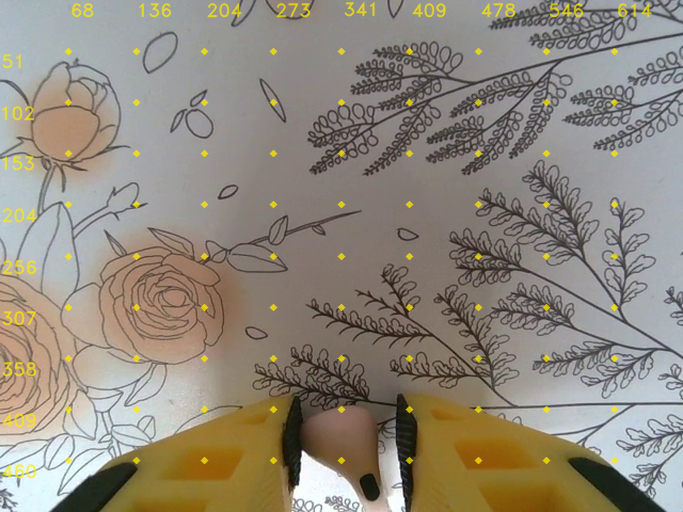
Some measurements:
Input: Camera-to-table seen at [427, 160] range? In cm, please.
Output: approximately 8.0 cm
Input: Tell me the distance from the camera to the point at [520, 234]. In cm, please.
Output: approximately 8.3 cm
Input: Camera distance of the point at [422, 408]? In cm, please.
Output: approximately 8.1 cm
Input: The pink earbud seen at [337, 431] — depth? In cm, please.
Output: approximately 9.0 cm
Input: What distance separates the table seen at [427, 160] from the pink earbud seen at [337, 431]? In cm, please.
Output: approximately 6.0 cm
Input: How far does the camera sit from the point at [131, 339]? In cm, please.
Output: approximately 8.9 cm
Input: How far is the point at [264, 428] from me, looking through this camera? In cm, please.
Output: approximately 7.4 cm
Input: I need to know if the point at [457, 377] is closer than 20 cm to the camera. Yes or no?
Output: yes
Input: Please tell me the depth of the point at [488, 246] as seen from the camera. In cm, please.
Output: approximately 8.4 cm
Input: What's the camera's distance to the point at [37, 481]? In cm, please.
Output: approximately 9.7 cm
